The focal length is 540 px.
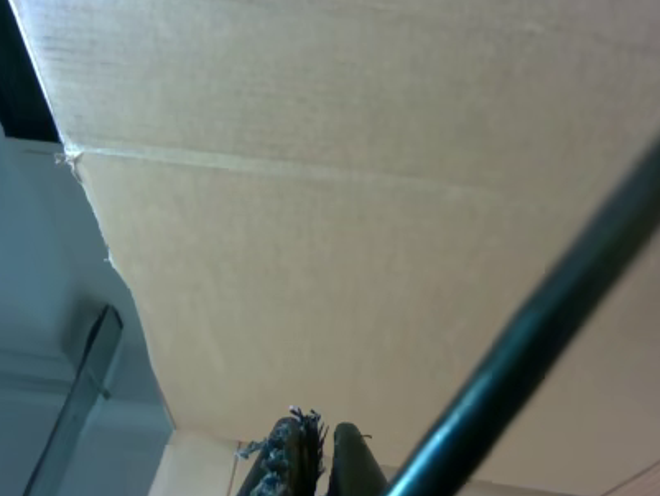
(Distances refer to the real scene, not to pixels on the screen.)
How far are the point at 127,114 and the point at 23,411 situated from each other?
3.88m

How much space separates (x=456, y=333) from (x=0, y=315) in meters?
3.43

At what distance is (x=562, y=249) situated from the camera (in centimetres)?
47.4

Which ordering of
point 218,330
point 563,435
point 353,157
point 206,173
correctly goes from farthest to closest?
point 563,435, point 218,330, point 206,173, point 353,157

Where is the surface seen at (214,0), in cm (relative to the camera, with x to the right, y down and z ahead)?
(-7.1, -15.3, 33.1)

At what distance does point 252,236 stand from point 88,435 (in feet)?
12.43

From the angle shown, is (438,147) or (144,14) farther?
(438,147)

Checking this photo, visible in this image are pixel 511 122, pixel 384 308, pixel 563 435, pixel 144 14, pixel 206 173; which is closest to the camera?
pixel 144 14

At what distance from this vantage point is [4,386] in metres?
3.47

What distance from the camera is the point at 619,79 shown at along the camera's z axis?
346 mm

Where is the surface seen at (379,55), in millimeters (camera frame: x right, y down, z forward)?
(32, -126, 351)

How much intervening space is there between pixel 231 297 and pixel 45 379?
372.2 cm

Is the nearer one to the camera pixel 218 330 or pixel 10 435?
pixel 218 330

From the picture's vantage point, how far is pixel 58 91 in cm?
38.9

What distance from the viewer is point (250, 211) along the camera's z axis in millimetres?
481

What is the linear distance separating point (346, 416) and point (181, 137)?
0.55 metres

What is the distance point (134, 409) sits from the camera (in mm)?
3776

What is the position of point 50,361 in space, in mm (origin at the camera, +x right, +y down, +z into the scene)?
(-1964, 797, 3723)

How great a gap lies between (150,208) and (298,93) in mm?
194

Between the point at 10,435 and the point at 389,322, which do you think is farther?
the point at 10,435

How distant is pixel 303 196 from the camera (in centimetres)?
45.9

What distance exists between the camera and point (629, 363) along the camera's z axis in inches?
23.60

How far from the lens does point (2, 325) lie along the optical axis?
327.8 centimetres
